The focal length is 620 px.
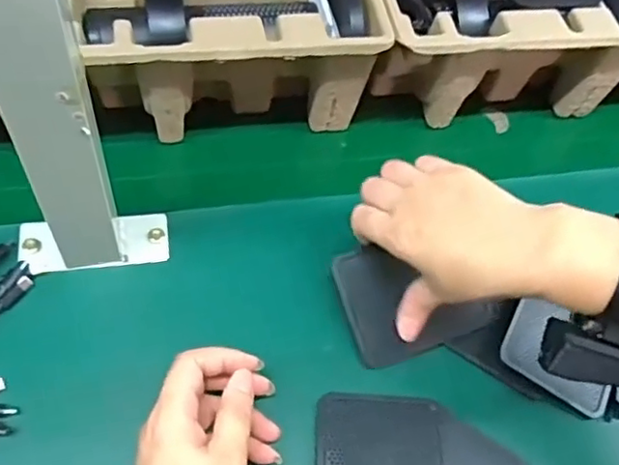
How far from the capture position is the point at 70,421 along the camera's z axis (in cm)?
38.2

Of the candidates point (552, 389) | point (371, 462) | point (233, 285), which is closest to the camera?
point (371, 462)

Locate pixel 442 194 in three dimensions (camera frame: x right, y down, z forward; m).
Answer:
(0.080, -0.022, 0.375)

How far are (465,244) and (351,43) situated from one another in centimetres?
17.5

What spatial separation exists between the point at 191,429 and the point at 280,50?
0.252 m

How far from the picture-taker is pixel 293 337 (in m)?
0.460

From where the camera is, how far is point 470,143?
55.8 cm

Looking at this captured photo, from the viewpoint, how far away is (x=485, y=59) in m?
0.475

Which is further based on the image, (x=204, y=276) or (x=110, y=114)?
(x=110, y=114)

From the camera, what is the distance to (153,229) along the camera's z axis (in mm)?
441

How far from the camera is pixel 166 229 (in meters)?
0.445

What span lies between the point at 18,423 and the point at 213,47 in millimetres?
266

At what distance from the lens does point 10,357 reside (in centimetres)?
38.8

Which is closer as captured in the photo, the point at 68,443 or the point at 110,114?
the point at 68,443

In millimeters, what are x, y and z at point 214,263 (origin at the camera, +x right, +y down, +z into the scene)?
(-70, 23, 456)

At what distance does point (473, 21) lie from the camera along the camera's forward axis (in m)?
0.483

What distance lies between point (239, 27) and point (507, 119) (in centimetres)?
26.8

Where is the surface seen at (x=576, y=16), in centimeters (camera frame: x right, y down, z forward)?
(20.6, -16.6, 48.4)

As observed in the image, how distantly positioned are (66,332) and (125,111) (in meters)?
0.206

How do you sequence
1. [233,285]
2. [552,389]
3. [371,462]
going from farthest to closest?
1. [233,285]
2. [552,389]
3. [371,462]

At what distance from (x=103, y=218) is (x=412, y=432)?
23.1 cm

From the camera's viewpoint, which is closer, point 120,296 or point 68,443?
point 68,443

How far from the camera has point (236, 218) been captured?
46.7cm
